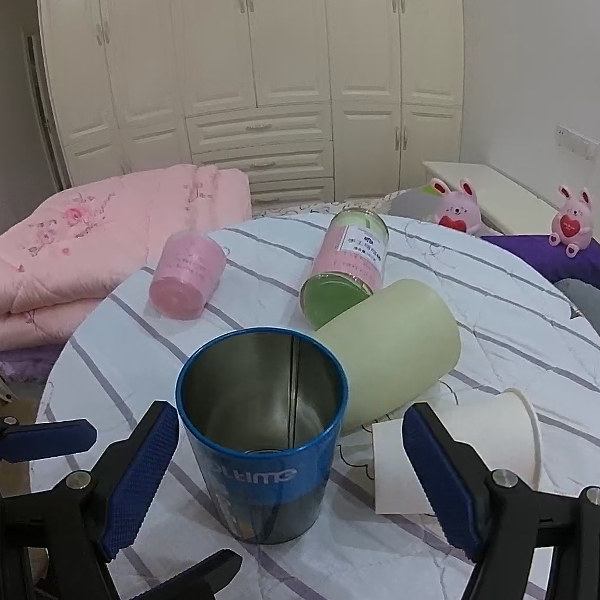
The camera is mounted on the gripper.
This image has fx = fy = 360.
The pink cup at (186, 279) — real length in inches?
3.4
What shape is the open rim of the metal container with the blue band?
Its open rim is round.
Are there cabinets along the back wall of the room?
Yes, there are white cabinets along the back wall.
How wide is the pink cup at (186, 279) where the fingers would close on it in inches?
2.4
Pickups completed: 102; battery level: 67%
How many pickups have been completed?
102 pickups
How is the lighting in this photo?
The room is lit softly and rather dimly, but the objects are still clear to see.
